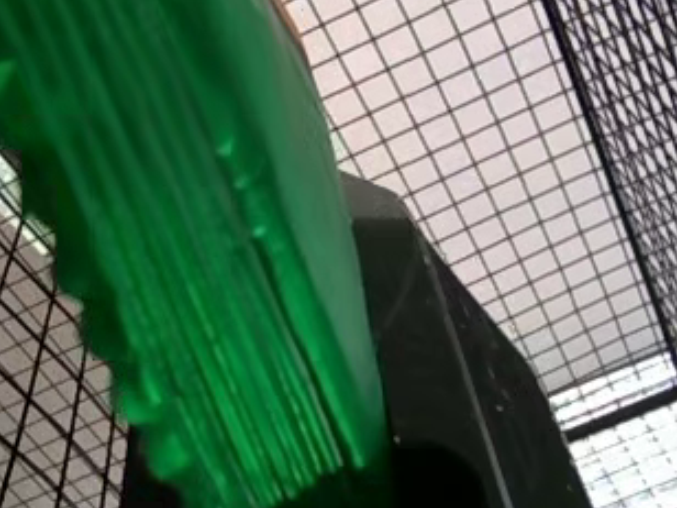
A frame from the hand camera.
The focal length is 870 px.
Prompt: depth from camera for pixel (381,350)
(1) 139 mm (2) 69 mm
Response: 2

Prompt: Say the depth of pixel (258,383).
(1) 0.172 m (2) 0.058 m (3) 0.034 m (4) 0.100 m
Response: 2

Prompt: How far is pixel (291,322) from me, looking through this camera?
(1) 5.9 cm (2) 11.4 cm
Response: 1

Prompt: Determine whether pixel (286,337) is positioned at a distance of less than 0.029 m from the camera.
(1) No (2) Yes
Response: 1

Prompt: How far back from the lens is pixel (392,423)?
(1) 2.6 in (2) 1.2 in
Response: 1

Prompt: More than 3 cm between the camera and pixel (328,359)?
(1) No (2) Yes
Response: 2

